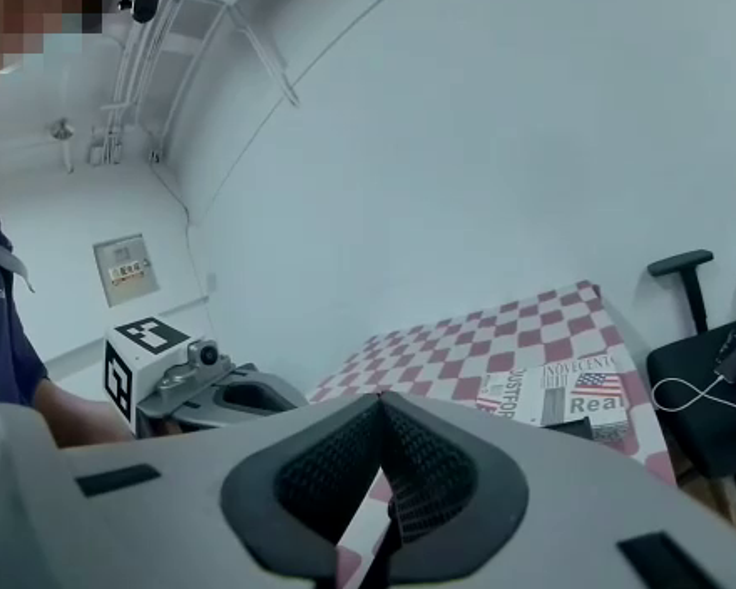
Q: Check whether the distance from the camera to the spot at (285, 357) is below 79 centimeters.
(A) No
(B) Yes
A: A
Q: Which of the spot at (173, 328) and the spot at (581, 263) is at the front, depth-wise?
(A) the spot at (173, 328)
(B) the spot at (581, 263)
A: A
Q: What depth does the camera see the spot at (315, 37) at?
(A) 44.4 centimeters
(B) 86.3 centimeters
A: B
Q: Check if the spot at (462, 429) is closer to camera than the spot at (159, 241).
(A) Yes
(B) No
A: A
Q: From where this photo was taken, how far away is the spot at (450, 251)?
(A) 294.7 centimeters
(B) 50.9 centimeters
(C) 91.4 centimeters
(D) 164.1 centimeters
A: C
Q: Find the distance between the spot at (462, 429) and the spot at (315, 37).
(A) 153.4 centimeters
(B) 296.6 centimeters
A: A
